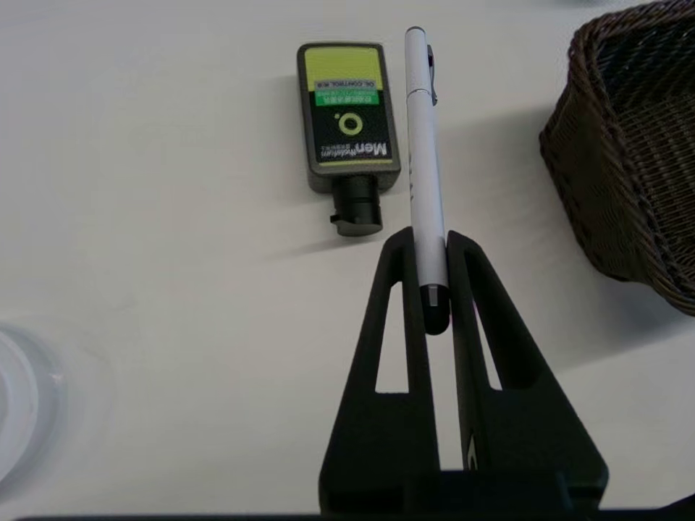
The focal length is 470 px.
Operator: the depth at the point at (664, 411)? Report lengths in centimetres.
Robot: ~33.5 centimetres
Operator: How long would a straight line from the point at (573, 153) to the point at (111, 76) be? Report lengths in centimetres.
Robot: ~33.7 centimetres
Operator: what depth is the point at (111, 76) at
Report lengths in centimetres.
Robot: ~35.5 centimetres
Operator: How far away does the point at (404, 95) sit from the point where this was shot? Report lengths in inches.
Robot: ~14.7 inches
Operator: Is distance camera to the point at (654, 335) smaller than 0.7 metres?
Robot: yes
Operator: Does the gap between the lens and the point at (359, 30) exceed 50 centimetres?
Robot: no
